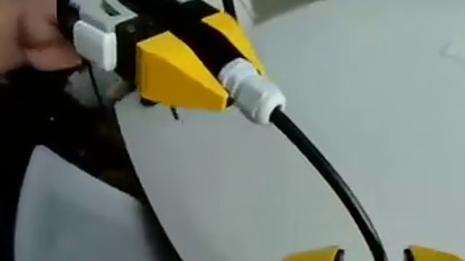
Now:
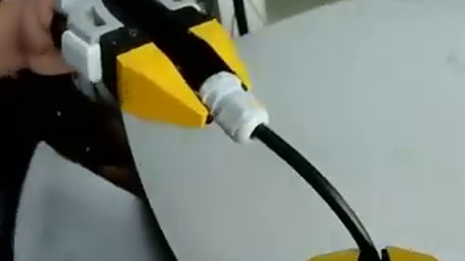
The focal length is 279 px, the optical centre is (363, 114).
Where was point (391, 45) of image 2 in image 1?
[384, 40]
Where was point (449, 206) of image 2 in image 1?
[454, 195]
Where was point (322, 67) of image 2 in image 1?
[316, 64]
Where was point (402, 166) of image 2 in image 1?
[404, 158]
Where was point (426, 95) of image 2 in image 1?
[422, 88]
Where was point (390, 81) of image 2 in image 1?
[386, 75]
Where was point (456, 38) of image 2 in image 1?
[447, 31]
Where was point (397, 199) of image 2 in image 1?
[402, 191]
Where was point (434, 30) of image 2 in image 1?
[424, 24]
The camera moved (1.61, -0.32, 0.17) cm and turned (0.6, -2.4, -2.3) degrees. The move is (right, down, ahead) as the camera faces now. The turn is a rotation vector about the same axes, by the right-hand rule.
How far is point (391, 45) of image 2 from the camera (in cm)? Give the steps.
In image 1: (384, 40)
Lens distortion: small
Corrected for the turn = (384, 40) rotated by (-0.6, 2.4, 2.3) degrees = (399, 44)
Parallax in x = 399 - 391 = 8 px, too small to triangulate
Depth ≈ 60.7 cm
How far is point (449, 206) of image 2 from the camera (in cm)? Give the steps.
In image 1: (454, 195)
Lens distortion: too large to triangulate
Depth ≈ 29.9 cm
